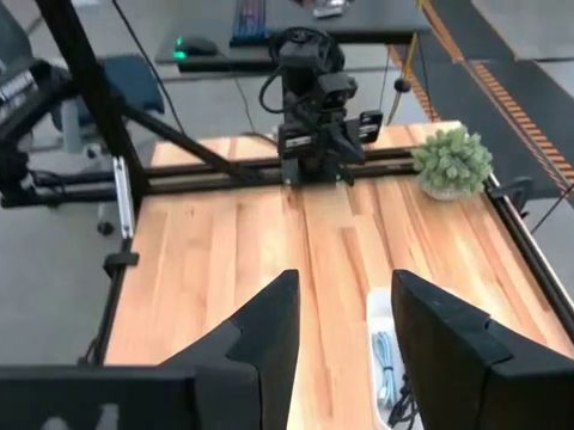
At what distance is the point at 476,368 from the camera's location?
6.1cm

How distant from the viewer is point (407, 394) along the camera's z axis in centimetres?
51.3

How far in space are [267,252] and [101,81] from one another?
0.40 metres

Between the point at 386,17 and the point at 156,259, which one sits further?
the point at 386,17

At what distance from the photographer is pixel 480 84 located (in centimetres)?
276.5

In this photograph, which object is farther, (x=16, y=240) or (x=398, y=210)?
(x=16, y=240)

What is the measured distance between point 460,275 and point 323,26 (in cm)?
77.4

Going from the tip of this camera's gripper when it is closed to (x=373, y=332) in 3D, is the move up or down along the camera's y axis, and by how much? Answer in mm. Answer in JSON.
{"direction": "down", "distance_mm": 164}

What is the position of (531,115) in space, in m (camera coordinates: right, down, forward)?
(1.630, -0.666, 2.461)

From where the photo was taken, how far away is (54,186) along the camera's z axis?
34.34 inches

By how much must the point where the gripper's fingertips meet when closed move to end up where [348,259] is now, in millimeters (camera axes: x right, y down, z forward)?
(96, 63, 599)

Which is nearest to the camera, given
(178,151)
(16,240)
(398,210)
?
(398,210)

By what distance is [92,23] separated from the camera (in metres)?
3.71

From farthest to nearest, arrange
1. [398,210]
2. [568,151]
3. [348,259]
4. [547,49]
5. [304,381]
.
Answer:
[547,49] → [568,151] → [398,210] → [348,259] → [304,381]

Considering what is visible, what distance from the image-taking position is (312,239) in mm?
745

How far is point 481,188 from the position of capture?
708 mm

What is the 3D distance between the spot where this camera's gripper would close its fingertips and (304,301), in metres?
0.56

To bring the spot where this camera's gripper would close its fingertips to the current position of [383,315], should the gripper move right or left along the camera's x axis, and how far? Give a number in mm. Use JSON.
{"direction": "right", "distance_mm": 137}

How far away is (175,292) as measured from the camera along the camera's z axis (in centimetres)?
68.2

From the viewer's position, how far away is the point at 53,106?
84.4cm

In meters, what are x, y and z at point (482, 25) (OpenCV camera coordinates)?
(1.822, -1.765, 3.473)

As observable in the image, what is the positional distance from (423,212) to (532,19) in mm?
3924

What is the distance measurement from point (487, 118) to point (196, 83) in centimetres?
203.3

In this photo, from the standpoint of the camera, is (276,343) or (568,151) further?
(568,151)

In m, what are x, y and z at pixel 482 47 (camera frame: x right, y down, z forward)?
(1.663, -1.428, 3.172)

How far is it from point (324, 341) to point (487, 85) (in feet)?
9.24

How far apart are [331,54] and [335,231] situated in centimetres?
32.1
